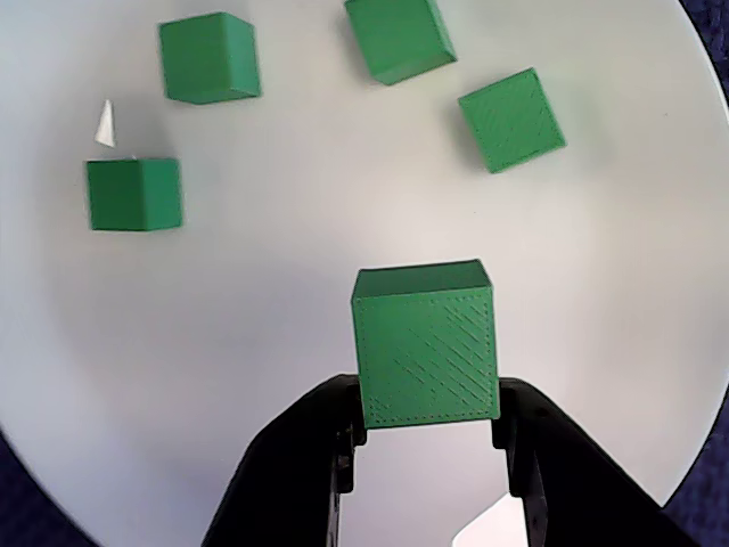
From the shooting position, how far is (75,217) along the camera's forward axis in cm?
20.5

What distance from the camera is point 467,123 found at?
17.8 centimetres

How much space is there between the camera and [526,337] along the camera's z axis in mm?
185

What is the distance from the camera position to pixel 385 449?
0.195 metres

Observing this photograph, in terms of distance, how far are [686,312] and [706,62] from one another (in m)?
0.079

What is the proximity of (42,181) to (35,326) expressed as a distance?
6.1 centimetres

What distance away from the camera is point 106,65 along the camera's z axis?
193 mm

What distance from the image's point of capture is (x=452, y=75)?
17.5cm

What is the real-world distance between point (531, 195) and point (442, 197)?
0.085 feet

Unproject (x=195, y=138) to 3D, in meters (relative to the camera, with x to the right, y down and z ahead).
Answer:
(-0.071, -0.043, 0.191)

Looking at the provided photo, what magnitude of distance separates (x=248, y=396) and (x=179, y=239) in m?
0.058

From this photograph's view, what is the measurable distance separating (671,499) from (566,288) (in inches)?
3.31

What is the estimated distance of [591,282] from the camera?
0.590ft

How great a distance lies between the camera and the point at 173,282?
202 millimetres

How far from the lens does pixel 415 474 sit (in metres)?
0.194

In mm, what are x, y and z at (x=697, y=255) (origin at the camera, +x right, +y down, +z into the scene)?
(87, -4, 172)

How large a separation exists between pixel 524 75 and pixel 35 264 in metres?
0.198

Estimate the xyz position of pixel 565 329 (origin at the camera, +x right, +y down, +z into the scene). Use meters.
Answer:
(0.047, 0.018, 0.183)
